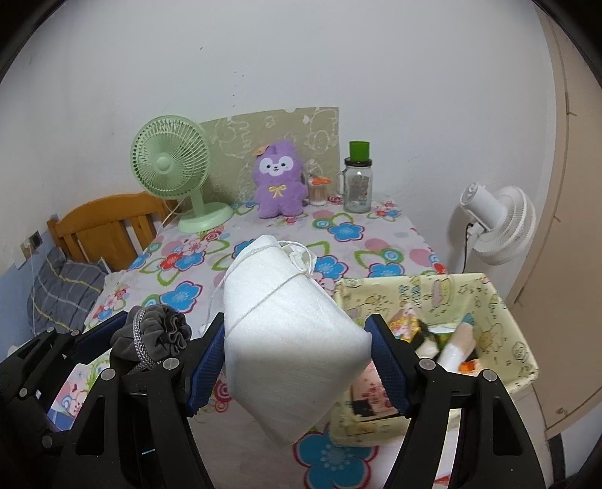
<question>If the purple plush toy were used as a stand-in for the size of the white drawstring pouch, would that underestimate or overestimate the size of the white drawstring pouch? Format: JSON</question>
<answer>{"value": "overestimate"}</answer>
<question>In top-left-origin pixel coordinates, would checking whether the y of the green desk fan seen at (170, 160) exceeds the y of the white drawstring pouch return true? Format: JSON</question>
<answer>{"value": "no"}</answer>
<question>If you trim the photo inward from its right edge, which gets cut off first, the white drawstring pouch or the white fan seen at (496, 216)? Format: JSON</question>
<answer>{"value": "the white fan"}</answer>
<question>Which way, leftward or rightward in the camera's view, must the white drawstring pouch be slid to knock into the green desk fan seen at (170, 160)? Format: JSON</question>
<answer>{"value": "leftward"}</answer>
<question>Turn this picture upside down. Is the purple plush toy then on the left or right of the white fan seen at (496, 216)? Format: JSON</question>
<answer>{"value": "right"}</answer>
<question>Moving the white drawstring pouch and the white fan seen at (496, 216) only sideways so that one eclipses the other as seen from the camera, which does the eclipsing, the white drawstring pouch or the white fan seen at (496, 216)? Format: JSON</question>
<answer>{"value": "the white drawstring pouch"}</answer>
